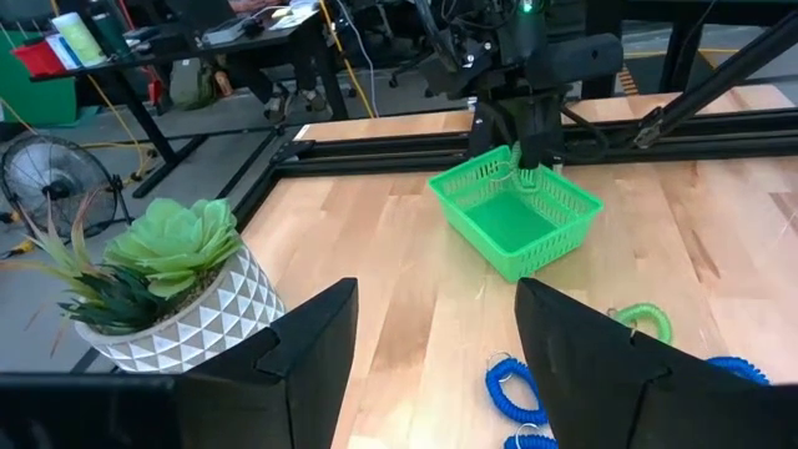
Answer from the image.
If a printed copy of the photo were rotated by 180 degrees twice, where would the green tray at 521,217 be, left or right?
Answer: Right
If the arm reached for the image centre instead of the white patterned plant pot at 240,306, which way would it be off from the white patterned plant pot at 240,306, right or left?
Answer: Right
